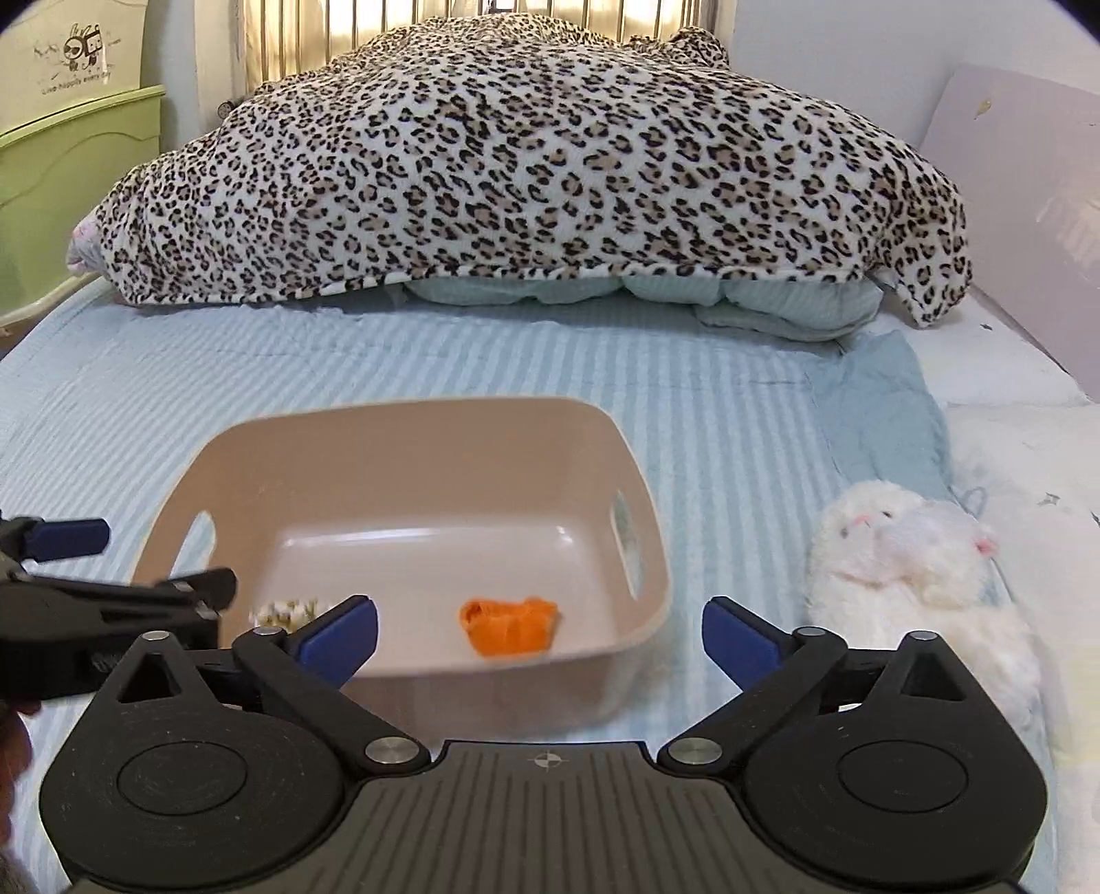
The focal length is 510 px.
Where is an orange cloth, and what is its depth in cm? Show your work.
Location: (498, 628)
Endpoints: (464, 628), (556, 625)
Apparent size = sqrt((556 - 464)^2 + (628 - 625)^2) = 92 px
Real size ≈ 5.9 cm
Depth = focal length * real size / apparent size = 510 * 5.9 / 92 = 32.7 cm
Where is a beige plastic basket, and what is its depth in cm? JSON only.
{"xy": [425, 507], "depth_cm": 39.1}
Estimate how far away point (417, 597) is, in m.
0.354
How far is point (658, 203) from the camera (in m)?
0.522
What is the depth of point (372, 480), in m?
0.373
